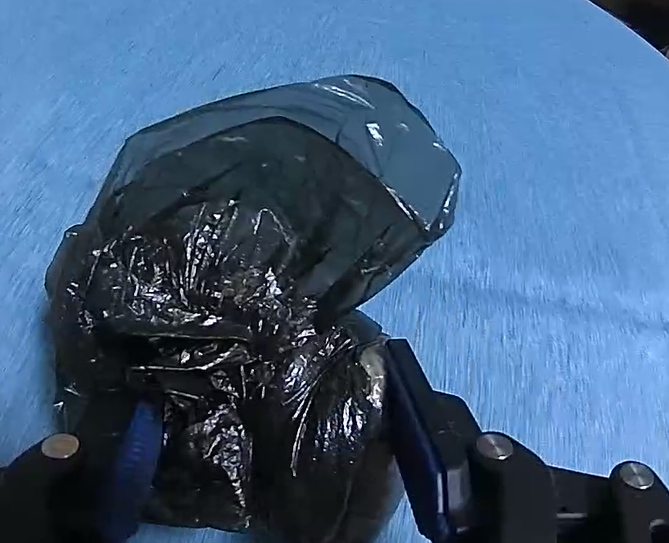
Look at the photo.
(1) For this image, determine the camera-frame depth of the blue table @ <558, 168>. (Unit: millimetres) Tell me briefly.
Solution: It's 240mm away.
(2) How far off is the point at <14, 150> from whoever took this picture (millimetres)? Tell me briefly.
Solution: About 184mm from the camera.
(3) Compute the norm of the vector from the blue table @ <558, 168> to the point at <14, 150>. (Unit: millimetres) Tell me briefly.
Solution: Roughly 263mm.
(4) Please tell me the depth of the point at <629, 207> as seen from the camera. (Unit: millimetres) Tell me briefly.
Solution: Close to 237mm.
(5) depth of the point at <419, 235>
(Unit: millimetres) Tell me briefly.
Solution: 109mm or so.
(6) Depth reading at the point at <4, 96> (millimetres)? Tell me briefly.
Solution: 200mm or so.
